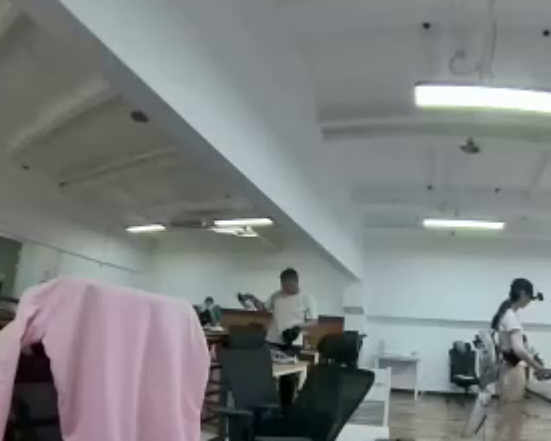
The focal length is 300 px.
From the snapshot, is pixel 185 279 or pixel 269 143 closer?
pixel 269 143

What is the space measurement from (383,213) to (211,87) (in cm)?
402.2

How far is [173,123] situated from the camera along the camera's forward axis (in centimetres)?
194.5

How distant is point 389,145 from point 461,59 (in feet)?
4.98

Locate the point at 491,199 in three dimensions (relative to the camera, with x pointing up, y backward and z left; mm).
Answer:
(510, -4093, -3401)

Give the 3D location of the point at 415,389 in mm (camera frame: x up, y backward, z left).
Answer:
(-3106, -4511, -2427)

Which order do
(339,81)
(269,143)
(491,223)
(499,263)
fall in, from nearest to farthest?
1. (269,143)
2. (339,81)
3. (491,223)
4. (499,263)

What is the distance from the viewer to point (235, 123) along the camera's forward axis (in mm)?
2348

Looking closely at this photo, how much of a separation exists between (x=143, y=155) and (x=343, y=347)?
4.71m

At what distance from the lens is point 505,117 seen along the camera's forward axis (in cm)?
271.2

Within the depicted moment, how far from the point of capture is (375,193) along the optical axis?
16.223ft

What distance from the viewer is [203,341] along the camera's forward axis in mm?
669

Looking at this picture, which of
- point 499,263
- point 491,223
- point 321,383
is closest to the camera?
point 321,383

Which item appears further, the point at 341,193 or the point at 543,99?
the point at 341,193

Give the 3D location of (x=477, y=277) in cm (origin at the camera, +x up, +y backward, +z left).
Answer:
(-93.6, -458.9, -364.0)

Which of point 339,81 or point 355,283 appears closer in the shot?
point 339,81

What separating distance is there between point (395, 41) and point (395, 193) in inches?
107.05

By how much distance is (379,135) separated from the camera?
3537mm

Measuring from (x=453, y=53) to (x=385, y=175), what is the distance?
224.6 cm

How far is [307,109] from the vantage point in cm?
344.3

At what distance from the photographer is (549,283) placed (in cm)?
384.6

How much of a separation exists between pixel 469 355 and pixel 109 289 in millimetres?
5658

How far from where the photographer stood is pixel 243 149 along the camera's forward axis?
2439 millimetres
